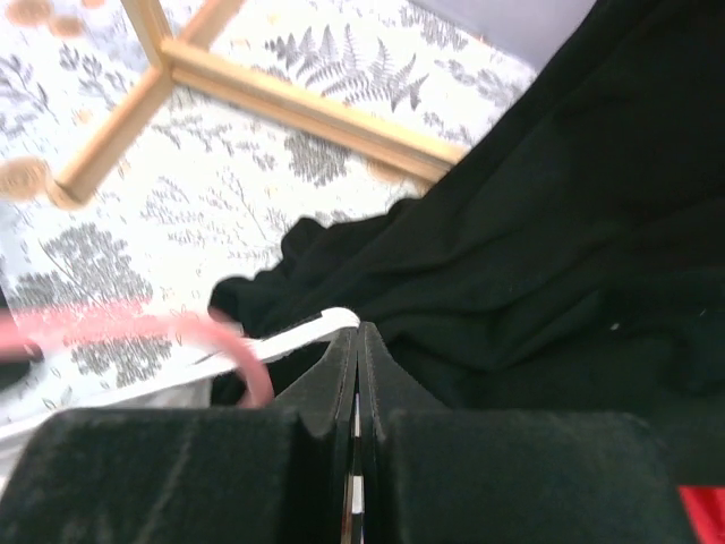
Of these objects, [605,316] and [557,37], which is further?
[557,37]

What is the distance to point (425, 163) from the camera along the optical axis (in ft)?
1.14

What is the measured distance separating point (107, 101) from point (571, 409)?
41.0 centimetres

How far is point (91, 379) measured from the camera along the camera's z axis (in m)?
0.29

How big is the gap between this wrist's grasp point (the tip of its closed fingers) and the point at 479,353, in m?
0.10

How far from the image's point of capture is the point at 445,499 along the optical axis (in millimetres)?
30

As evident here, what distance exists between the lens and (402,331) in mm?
229

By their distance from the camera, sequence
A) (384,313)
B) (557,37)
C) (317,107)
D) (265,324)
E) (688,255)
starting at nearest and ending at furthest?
(688,255) → (384,313) → (265,324) → (317,107) → (557,37)

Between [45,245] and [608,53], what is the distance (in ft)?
1.24

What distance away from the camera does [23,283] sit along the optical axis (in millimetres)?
309

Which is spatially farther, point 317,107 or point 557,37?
point 557,37

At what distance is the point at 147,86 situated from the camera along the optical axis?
0.35m

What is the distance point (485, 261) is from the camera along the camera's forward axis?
248mm

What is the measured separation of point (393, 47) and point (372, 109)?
81mm

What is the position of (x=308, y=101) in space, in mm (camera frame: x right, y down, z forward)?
(-41, -134, 339)

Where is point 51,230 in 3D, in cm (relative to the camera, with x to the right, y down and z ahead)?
(-23.0, -3.4, 32.5)

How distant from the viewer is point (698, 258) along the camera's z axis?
18.2cm

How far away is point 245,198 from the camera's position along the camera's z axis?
0.35 meters

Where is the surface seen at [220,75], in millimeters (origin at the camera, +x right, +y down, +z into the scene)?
(-112, -158, 347)

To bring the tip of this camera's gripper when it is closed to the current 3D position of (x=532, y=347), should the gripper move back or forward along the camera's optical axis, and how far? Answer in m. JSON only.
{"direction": "forward", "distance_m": 0.070}

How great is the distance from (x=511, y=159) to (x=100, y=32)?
0.39 metres

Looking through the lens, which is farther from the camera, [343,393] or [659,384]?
[659,384]

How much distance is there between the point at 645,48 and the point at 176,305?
311mm

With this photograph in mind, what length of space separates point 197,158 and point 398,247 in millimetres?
198

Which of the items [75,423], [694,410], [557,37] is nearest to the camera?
[75,423]

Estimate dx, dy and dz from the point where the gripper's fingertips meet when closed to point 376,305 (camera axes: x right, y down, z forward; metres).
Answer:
(0.009, -0.003, 0.097)

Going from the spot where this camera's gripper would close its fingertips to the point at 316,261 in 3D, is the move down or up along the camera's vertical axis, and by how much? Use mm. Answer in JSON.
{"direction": "up", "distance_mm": 29}
